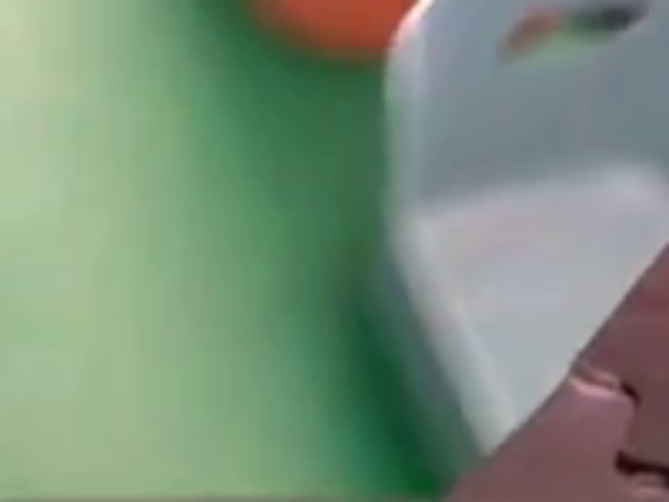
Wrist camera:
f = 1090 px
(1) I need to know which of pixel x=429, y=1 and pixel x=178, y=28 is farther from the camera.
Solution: Pixel x=178, y=28 is farther.
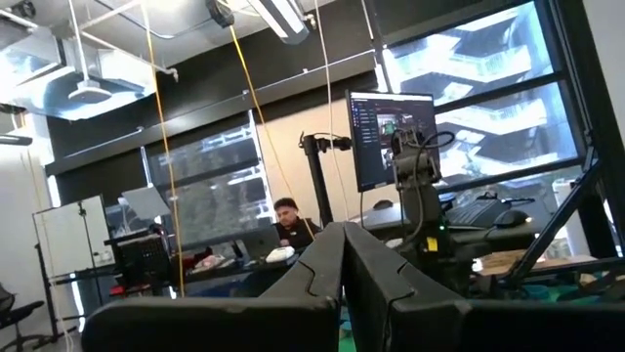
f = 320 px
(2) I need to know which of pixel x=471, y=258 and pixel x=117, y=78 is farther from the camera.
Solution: Pixel x=117, y=78 is farther.
